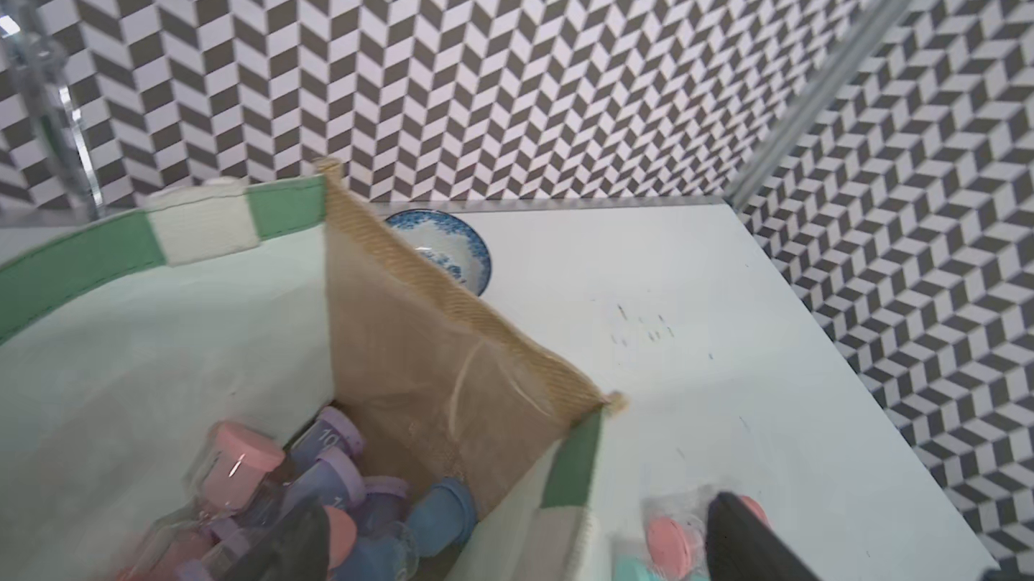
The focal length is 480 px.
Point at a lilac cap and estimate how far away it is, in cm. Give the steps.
Location: (333, 416)
Edges: (322, 408), (363, 450)
Apparent size = sqrt((363 - 322)^2 + (450 - 408)^2) = 59 px
Real size: about 4.2 cm
Depth = focal length * real size / apparent size = 480 * 4.2 / 59 = 34.2 cm
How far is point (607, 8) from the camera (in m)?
0.512
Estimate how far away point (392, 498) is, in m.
0.348
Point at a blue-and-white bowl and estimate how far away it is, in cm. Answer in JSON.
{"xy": [437, 234], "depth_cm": 54.1}
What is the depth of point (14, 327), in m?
0.182
